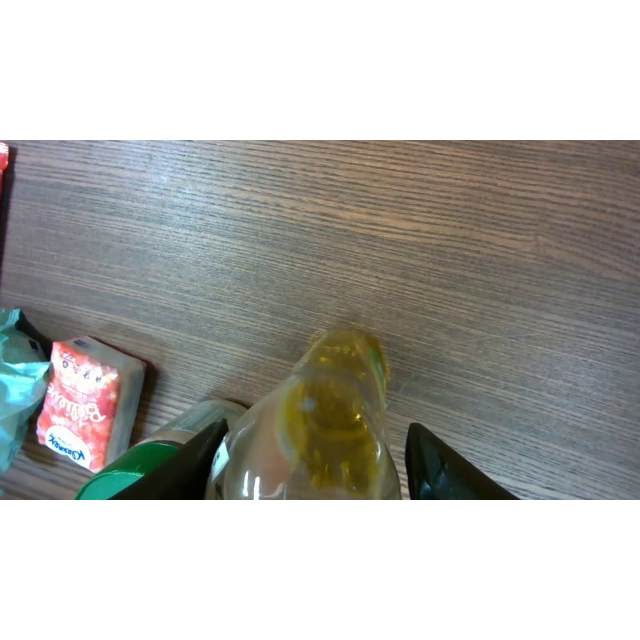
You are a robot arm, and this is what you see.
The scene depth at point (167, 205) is 20.2 cm.
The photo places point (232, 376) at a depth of 20.7 cm.
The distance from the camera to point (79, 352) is 19.9 cm.
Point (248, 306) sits 19.9 cm from the camera.
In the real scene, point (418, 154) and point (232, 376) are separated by 16.9 cm, point to point.
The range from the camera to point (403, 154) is 17.5 cm.
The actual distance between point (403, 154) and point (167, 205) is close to 14.4 cm.
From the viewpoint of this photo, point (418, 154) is 17.3 cm away.
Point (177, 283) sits 20.7 cm from the camera.
